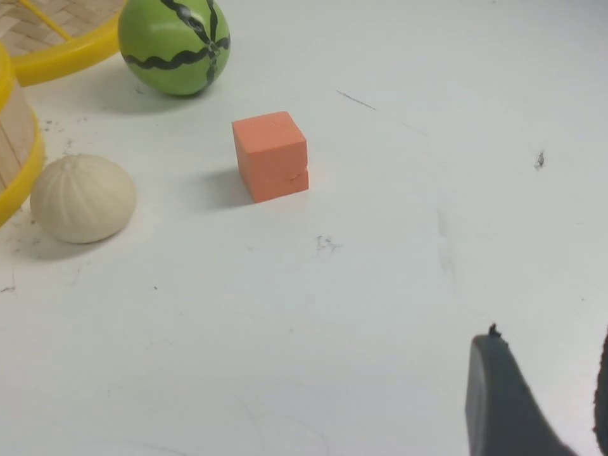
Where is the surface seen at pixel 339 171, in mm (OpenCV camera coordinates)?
(22, -35, 356)

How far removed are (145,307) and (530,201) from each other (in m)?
0.22

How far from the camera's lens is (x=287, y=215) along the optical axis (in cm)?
32.7

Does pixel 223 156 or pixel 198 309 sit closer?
pixel 198 309

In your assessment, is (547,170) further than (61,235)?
Yes

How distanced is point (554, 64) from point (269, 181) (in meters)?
0.27

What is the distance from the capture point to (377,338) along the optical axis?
0.849ft

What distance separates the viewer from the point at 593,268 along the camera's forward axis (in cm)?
28.4

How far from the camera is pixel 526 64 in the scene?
1.474 ft

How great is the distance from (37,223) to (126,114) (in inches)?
4.71

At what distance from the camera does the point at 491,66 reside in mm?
450

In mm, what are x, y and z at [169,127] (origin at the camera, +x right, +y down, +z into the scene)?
(-93, -69, 403)

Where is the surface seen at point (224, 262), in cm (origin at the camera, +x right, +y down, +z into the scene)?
(-4.1, 1.8, 30.1)

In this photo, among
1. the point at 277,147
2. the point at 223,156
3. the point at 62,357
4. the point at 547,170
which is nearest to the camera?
the point at 62,357

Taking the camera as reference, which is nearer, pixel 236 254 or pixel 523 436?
pixel 523 436

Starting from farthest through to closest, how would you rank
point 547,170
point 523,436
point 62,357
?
point 547,170
point 62,357
point 523,436

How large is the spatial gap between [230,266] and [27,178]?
0.14m

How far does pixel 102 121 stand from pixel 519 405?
384mm

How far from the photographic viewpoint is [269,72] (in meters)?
0.46

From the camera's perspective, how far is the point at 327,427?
0.23 m

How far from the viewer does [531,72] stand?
0.44m

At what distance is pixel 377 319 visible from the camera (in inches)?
10.51

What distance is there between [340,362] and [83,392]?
0.358ft
